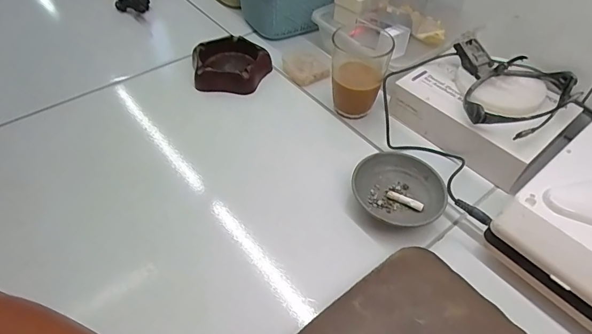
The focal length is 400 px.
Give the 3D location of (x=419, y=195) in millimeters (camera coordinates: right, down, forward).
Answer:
(123, 29, 401)

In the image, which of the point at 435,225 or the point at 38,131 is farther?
the point at 38,131

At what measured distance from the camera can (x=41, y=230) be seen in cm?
67.1

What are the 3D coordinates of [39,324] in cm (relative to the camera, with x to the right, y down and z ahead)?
(-15.7, 9.6, 24.6)

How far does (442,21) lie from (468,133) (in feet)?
0.55

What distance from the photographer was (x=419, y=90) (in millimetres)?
453

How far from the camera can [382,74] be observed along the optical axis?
43.9 cm

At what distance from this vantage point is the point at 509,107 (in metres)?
0.43

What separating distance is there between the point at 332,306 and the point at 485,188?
0.22 metres

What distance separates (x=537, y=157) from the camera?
392 millimetres

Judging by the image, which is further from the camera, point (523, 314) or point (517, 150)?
point (517, 150)

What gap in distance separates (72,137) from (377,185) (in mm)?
424

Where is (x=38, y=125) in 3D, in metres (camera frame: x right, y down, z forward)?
(-0.312, -0.050, 0.486)

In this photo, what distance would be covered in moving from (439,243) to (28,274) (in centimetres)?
76.8

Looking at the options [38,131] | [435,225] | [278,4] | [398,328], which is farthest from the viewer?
[278,4]

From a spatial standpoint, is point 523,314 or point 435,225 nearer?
point 523,314

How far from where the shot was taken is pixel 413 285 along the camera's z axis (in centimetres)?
33.8

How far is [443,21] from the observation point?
50.4 centimetres

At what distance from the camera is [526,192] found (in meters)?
0.33

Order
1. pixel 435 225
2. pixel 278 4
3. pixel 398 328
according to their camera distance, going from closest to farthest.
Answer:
1. pixel 398 328
2. pixel 435 225
3. pixel 278 4

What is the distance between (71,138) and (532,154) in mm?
563

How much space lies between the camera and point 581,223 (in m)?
0.31

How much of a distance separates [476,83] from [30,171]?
1.840ft
